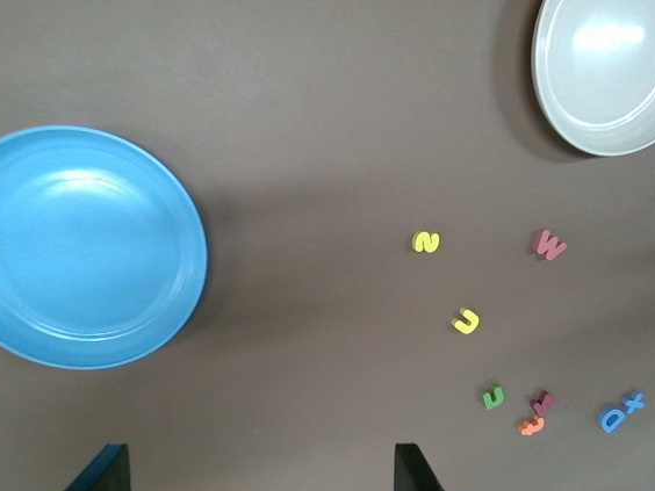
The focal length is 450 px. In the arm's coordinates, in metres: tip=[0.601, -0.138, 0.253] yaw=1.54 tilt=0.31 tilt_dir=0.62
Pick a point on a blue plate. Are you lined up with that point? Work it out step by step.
Blue plate: at (70, 238)
Spot straight below the gripper: (224, 261)
Offset right in the picture ≈ -0.123 m
Offset up in the picture ≈ 0.031 m
Picture right, in the arm's axes = (cos(yaw), sin(yaw)) = (cos(1.54), sin(1.54)) = (0.031, 1.000)
Picture up, in the arm's axes = (-sin(yaw), cos(yaw)) = (-1.000, 0.031)
Move = offset right · picture right + offset up · picture up = -0.123 · (0.031, 1.000) + 0.031 · (-1.000, 0.031) = (-0.035, -0.122) m
Target = tip + move = (0.601, -0.138) + (-0.035, -0.122) = (0.566, -0.260) m
Length of the move = √((-0.035)² + (-0.122)²) = 0.127 m
Lined up (within 0.02 m)? 0.127 ≥ 0.02, so no
